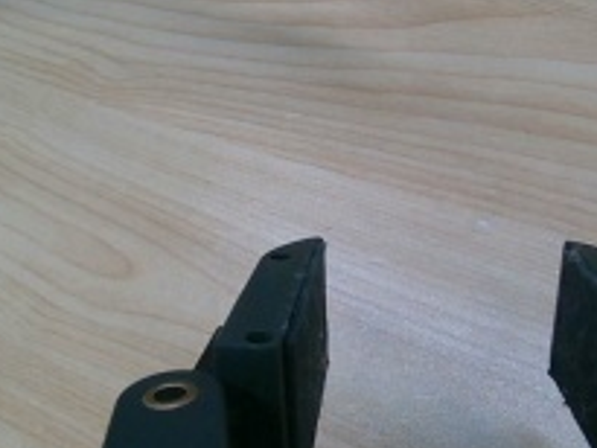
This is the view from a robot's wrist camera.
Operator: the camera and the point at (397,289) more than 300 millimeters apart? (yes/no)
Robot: no
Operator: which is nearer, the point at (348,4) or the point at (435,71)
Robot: the point at (435,71)
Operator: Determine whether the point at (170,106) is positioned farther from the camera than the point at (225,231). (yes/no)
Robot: yes
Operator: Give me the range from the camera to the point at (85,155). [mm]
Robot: 194 millimeters
